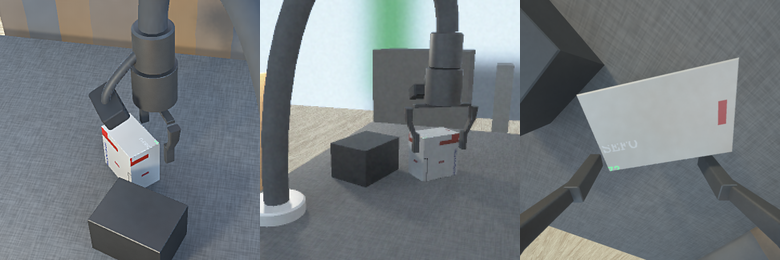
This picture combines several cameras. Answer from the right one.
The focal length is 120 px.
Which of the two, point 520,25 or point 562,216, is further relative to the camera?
point 562,216

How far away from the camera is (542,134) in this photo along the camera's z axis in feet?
0.564

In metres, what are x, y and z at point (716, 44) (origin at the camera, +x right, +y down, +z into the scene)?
(0.072, -0.093, 0.126)

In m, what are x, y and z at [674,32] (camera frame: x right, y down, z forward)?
(0.026, -0.103, 0.123)

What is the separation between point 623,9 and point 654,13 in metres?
0.031

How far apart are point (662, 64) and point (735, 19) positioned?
0.271 ft

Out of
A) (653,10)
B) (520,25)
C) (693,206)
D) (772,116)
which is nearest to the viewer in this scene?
(520,25)

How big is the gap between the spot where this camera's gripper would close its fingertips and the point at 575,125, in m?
0.126

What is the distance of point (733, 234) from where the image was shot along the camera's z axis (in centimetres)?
26.3

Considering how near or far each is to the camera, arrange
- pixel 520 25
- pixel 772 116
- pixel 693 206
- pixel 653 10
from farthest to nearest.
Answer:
pixel 693 206, pixel 772 116, pixel 653 10, pixel 520 25

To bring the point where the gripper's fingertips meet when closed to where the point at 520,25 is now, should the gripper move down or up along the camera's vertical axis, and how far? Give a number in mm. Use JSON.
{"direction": "up", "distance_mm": 85}

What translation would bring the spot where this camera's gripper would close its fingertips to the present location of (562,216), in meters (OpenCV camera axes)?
(-0.185, 0.156, 0.140)

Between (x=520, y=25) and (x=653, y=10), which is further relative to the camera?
(x=653, y=10)

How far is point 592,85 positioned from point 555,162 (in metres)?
0.145

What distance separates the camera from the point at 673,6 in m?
0.115

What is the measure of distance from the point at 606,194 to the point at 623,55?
22.8 centimetres

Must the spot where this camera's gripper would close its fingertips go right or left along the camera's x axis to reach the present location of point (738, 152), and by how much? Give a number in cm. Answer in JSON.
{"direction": "right", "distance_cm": 13.6}

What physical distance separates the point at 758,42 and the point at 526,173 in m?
0.378

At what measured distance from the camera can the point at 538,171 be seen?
0.654ft

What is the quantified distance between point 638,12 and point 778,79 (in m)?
0.175

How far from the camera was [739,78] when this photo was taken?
13.9cm

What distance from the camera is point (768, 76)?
0.138m

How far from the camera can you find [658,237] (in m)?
0.272

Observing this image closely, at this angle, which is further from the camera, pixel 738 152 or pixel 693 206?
pixel 693 206

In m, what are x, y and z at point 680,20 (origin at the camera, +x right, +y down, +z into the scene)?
(0.031, -0.111, 0.119)

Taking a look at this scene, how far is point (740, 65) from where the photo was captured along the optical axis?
0.134 metres

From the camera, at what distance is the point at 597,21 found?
120mm
